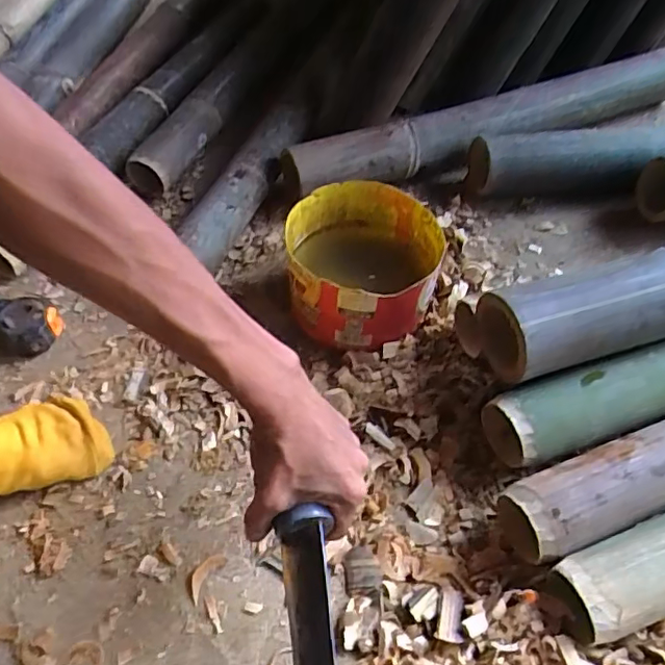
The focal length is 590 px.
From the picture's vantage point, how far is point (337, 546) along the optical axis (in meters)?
0.477

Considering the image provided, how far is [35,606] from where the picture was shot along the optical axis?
0.451 meters

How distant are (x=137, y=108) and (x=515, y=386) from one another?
1.902ft

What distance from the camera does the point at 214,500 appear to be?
50.5cm

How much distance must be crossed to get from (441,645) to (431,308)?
31.1cm

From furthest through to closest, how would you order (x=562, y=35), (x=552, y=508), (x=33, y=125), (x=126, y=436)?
(x=562, y=35), (x=126, y=436), (x=552, y=508), (x=33, y=125)

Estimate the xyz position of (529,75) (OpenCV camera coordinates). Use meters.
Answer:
(0.257, -0.336, 0.773)

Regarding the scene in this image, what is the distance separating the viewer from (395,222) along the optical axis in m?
0.613

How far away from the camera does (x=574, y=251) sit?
664 mm

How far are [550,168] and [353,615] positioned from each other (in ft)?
1.720

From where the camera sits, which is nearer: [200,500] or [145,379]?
[200,500]

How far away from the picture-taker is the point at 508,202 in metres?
0.707

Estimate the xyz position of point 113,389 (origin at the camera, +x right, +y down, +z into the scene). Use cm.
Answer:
(-21.1, 5.5, 56.8)

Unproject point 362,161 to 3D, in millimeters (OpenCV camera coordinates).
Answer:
(35, -199, 690)

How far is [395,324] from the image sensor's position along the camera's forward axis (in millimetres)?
562

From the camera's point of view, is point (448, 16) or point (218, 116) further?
point (218, 116)

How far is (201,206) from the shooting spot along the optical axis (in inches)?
25.21

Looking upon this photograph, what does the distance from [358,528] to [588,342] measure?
0.241 metres

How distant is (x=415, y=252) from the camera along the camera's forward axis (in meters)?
0.614

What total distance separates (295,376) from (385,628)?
0.216 metres

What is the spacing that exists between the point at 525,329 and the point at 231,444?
27.3 cm

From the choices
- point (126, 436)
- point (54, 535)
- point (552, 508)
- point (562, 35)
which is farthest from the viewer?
point (562, 35)

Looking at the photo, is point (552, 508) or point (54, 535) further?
point (54, 535)
